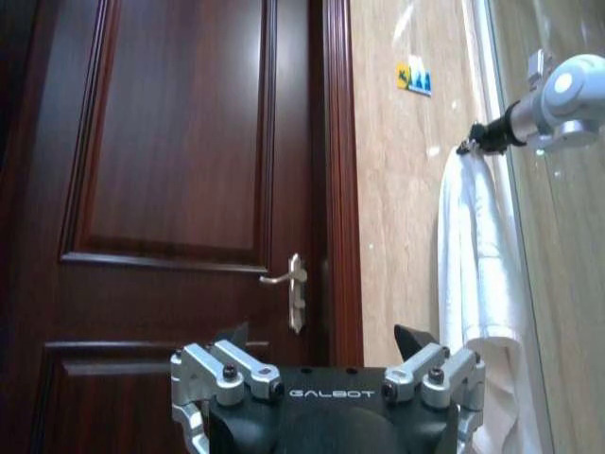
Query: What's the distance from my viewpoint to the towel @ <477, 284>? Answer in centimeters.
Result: It's roughly 64.2 centimeters from the lens.
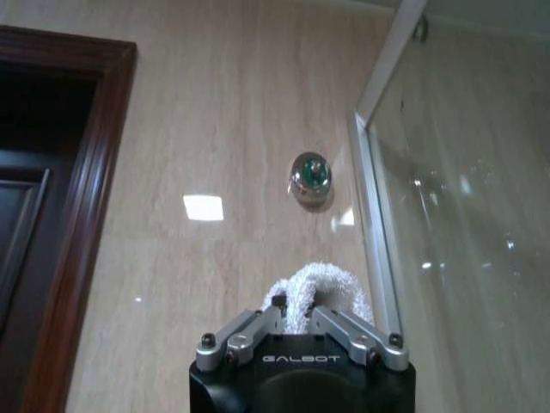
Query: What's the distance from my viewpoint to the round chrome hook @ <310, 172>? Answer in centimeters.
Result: It's roughly 48.0 centimeters from the lens.
